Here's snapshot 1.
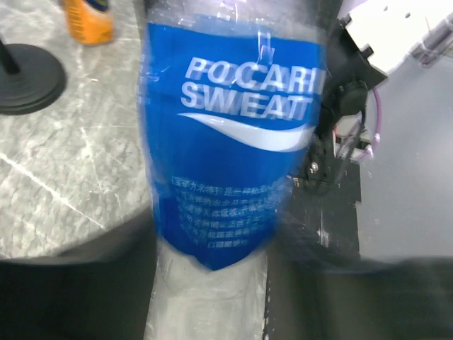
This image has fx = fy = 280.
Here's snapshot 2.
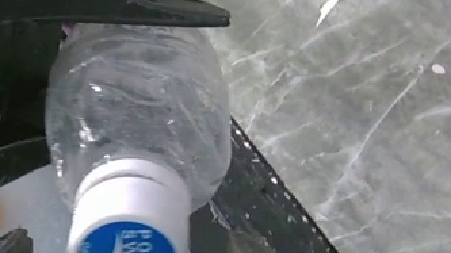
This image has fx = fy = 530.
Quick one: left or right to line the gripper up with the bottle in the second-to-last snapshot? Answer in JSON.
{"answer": "left"}
